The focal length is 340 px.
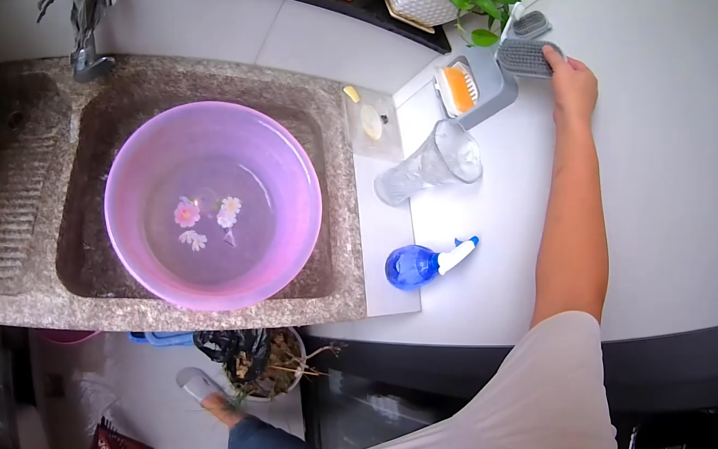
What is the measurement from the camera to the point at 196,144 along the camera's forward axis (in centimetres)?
65.2

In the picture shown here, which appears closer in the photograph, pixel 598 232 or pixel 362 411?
pixel 598 232

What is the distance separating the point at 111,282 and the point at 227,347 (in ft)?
1.05

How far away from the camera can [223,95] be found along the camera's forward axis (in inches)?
26.75

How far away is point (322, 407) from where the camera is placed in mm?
1229

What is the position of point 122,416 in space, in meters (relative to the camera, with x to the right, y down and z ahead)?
(-0.859, 0.707, 0.854)

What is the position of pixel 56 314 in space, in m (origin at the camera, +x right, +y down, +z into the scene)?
(-0.472, 0.135, 0.352)

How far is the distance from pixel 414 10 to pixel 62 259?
0.79m

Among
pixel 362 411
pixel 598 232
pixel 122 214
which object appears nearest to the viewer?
pixel 598 232

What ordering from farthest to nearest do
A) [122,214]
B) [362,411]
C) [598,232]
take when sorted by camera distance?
[362,411]
[122,214]
[598,232]

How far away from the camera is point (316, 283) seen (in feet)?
2.57

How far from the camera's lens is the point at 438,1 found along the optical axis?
1.682ft

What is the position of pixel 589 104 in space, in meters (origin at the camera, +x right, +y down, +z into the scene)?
(0.308, -0.161, 0.344)

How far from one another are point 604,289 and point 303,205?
523 mm

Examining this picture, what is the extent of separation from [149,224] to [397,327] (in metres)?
0.60

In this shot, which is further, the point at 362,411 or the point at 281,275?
the point at 362,411

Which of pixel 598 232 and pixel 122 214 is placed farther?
pixel 122 214

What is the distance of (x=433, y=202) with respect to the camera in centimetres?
70.9

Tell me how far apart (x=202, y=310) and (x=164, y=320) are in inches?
2.68

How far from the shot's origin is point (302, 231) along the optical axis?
622 mm

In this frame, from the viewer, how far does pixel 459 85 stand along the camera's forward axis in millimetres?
610

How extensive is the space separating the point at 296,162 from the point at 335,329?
2.080 ft

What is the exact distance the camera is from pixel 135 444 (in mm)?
849
